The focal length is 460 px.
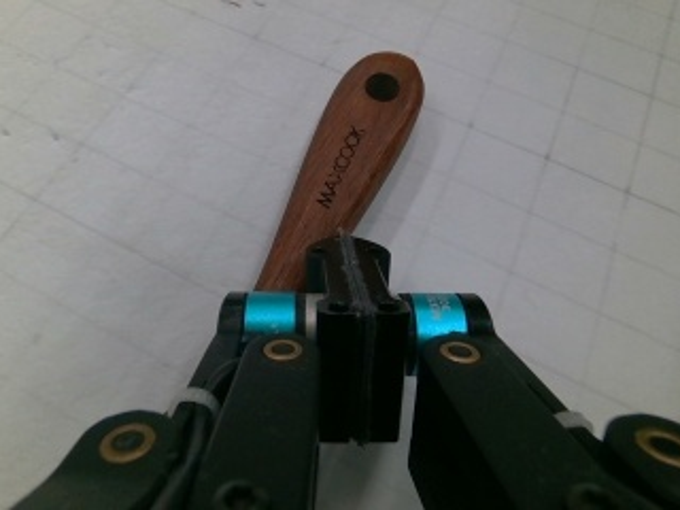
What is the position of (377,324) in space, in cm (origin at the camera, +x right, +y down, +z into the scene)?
(0.6, 1.1, 7.4)

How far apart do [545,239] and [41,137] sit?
0.141 m

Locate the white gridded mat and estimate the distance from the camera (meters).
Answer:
(39,213), 0.112 meters

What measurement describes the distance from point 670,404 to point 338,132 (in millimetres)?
99

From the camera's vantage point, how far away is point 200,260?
0.371 ft

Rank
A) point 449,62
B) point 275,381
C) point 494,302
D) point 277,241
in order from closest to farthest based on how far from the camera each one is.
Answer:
1. point 275,381
2. point 277,241
3. point 494,302
4. point 449,62

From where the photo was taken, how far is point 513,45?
156 millimetres

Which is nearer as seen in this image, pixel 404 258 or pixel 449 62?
pixel 404 258

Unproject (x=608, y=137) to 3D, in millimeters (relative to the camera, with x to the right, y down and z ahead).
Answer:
(80, -35, 144)

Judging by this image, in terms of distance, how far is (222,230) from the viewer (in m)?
0.117

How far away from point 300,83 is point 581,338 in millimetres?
103

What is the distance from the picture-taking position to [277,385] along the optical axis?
6.2 cm

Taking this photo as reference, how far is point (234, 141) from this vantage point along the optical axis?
12.8 cm

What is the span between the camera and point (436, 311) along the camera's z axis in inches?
3.18

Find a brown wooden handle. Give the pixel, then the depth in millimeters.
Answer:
[347, 149], 102 millimeters

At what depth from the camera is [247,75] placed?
0.138 metres

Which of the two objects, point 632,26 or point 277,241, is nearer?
point 277,241

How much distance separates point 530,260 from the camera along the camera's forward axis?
125 millimetres

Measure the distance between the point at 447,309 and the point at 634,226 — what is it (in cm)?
8.2
